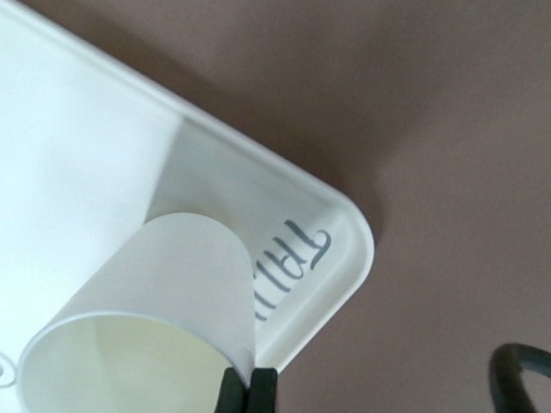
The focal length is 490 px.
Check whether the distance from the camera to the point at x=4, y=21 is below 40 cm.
Yes

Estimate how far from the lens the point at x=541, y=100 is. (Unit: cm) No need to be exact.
19

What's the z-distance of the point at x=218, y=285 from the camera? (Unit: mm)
166

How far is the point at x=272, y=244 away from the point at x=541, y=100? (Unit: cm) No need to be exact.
13

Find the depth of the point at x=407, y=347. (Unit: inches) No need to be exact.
10

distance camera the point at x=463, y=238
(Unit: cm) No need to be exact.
22

